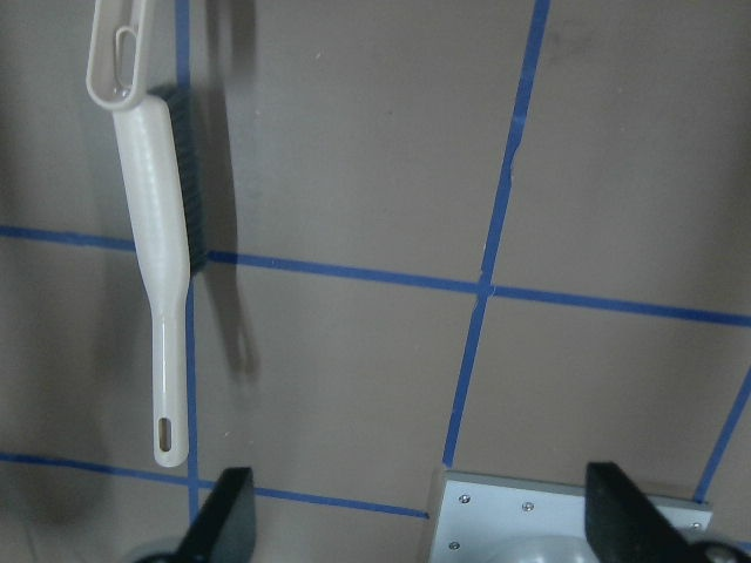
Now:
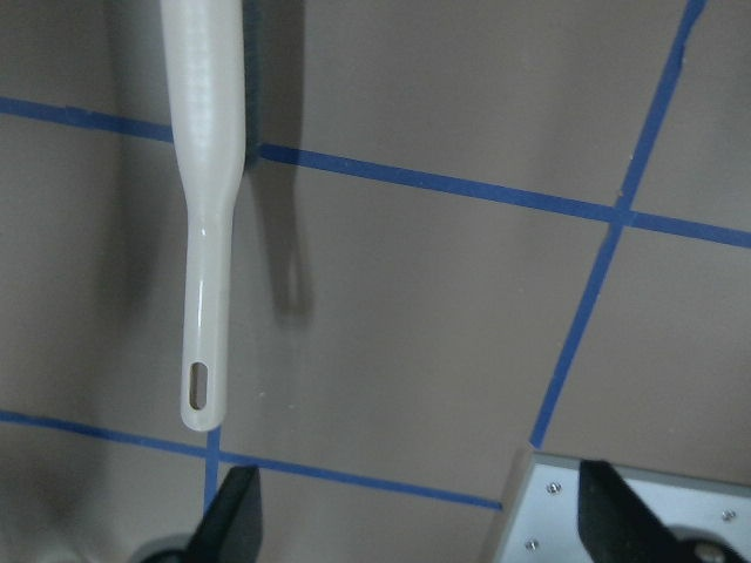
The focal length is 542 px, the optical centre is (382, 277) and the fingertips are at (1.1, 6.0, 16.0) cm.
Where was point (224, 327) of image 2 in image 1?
[182, 391]
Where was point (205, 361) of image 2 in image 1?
[170, 417]
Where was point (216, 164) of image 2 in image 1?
[169, 278]
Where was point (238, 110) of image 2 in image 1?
[182, 241]
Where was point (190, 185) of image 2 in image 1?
[152, 294]
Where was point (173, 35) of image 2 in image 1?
[132, 196]
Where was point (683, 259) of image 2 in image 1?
[537, 318]
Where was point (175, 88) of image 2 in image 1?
[136, 229]
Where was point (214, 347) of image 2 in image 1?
[175, 406]
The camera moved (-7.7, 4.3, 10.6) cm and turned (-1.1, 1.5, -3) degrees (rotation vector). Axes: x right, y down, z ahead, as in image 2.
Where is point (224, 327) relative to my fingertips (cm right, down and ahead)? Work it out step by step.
Same point in image 1: (182, 391)
Lens distortion: small
Without the rotation = (182, 391) rotated by (1.1, -1.5, 3) degrees = (161, 370)
Disparity in x = 161 - 224 = -63 px
Pixels from centre = 161 - 382 = -221 px
Depth = (focal length * move right - pixels from centre * move ahead) / disparity = (542 * (-7.7) - (-221) * 10.6) / (-63) = (-4173.4 - (-2342.6)) / (-63) = -1830.8 / (-63) = 29.1 cm
Right of the camera = (x - centre x) * depth / focal length = (224 - 382) * 29.1 / 542 = -8.5 cm
Down from the camera = (y - centre y) * depth / focal length = (327 - 277) * 29.1 / 542 = 2.7 cm
From the fingertips = (right, down, depth) - fingertips = (-8.5, 2.7, 29.1) - (1.1, 6.0, 16.0) = (-9.6, -3.3, 13.1) cm
Is that point where the fingertips would close? no
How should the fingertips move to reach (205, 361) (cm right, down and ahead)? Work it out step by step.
Same point in image 1: (170, 417)
Lens distortion: small
Without the rotation = (170, 417) rotated by (1.1, -1.5, 3) degrees = (148, 396)
Disparity in x = 148 - 205 = -57 px
Pixels from centre = 148 - 382 = -234 px
Depth = (focal length * move right - pixels from centre * move ahead) / disparity = (542 * (-7.7) - (-234) * 10.6) / (-57) = (-4173.4 - (-2480.4)) / (-57) = -1693 / (-57) = 29.7 cm
Right of the camera = (x - centre x) * depth / focal length = (205 - 382) * 29.7 / 542 = -9.7 cm
Down from the camera = (y - centre y) * depth / focal length = (361 - 277) * 29.7 / 542 = 4.6 cm
From the fingertips = (right, down, depth) - fingertips = (-9.7, 4.6, 29.7) - (1.1, 6.0, 16.0) = (-10.8, -1.4, 13.7) cm
Is that point where the fingertips would close? no
